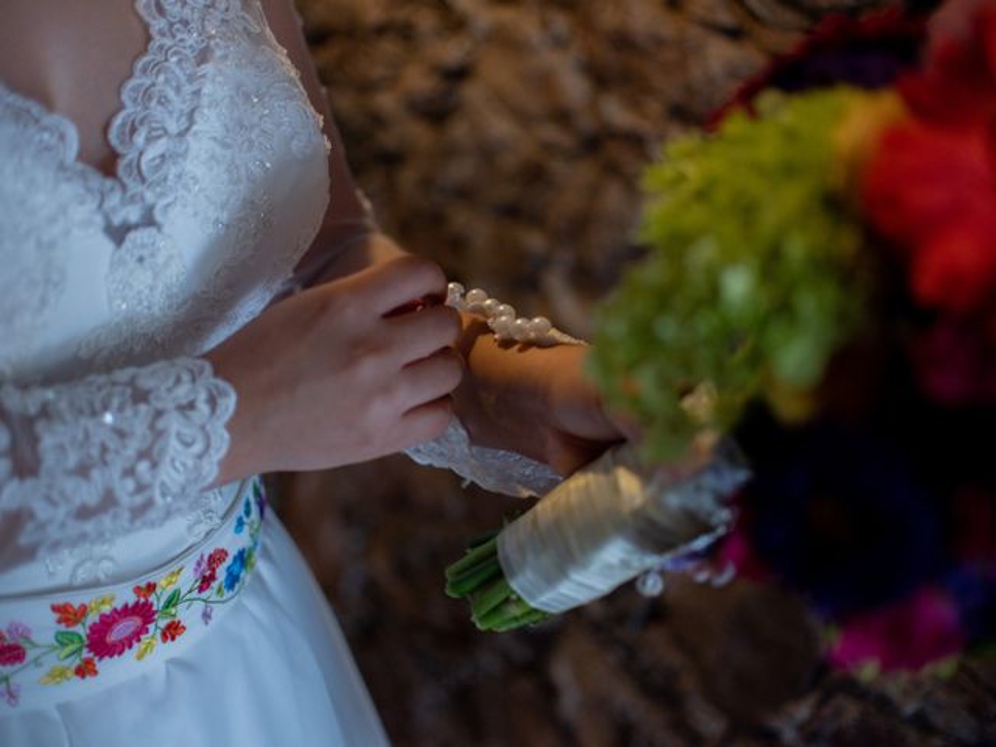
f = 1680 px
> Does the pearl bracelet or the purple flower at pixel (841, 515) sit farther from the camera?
the pearl bracelet
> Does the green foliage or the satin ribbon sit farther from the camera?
the satin ribbon
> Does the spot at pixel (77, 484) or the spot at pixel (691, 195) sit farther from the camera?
the spot at pixel (77, 484)
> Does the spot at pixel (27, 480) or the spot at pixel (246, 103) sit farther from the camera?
the spot at pixel (246, 103)
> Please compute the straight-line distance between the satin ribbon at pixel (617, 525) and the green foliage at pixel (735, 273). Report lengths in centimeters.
14.7 centimetres
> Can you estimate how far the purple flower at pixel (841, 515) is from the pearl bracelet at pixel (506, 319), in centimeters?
28.7 centimetres
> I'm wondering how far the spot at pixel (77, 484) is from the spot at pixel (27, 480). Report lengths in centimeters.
1.9 centimetres
